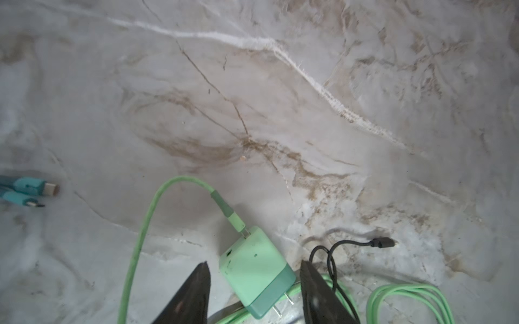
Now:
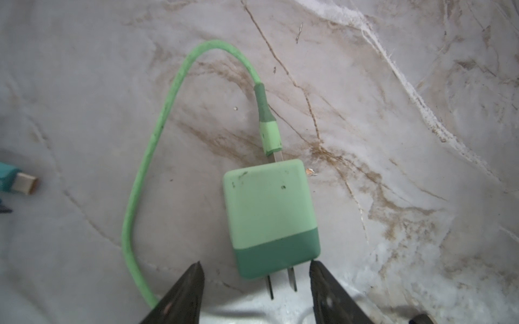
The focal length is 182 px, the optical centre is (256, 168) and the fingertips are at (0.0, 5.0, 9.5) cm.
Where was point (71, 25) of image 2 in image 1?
[67, 86]
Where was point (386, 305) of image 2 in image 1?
[314, 247]
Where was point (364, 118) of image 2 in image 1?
[282, 115]
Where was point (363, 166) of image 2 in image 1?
[285, 149]
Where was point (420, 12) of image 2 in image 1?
[322, 29]
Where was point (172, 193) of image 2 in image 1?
[145, 184]
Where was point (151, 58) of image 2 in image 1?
[121, 98]
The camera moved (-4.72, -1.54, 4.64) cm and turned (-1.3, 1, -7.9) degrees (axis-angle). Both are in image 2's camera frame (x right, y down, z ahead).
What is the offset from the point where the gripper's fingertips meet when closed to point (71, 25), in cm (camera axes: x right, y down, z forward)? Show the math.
Same point in image 1: (67, 86)
Lens distortion: small
Without the rotation = (67, 86) rotated by (1.3, -1, 7.9) degrees = (72, 53)
Disparity in y = 53 - 25 = 28 px
Pixels from centre = 53 - 168 = -115 px
Depth = (focal length * move down - pixels from centre * move ahead) / disparity = (182 * (-1.54) - (-115) * 4.64) / 28 = (-280.28 - (-533.6)) / 28 = 253.32 / 28 = 9.0 cm
Right of the camera: about -9.2 cm
Down from the camera: about -6.6 cm
From the fingertips = (right, down, depth) - fingertips = (-9.2, -6.6, 9.0) - (0.0, 5.0, 9.5) = (-9.2, -11.6, -0.5) cm
Between the fingers? no
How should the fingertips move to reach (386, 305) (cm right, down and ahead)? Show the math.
Same point in image 1: (314, 247)
Lens distortion: small
Without the rotation = (314, 247) rotated by (1.3, -1, 7.9) degrees = (299, 249)
Disparity in x = 299 - 386 = -87 px
Pixels from centre = 299 - 256 = 43 px
Depth = (focal length * move right - pixels from centre * move ahead) / disparity = (182 * (-4.72) - 43 * 4.64) / (-87) = (-859.04 - 199.52) / (-87) = -1058.56 / (-87) = 12.2 cm
Right of the camera: about 8.8 cm
Down from the camera: about 8.6 cm
From the fingertips = (right, down, depth) - fingertips = (8.8, 8.6, 12.2) - (0.0, 5.0, 9.5) = (8.8, 3.6, 2.7) cm
Between the fingers? no
